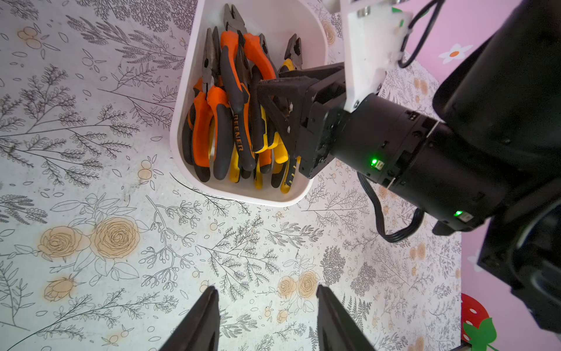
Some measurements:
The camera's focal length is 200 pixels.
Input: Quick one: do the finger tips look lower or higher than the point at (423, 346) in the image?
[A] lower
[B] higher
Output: B
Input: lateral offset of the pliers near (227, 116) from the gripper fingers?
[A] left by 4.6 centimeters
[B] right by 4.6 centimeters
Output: A
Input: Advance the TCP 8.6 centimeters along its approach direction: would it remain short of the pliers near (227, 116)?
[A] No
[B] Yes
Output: B
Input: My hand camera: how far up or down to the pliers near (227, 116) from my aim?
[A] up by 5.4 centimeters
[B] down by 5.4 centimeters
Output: A
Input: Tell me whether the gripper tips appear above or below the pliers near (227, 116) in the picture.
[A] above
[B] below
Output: B
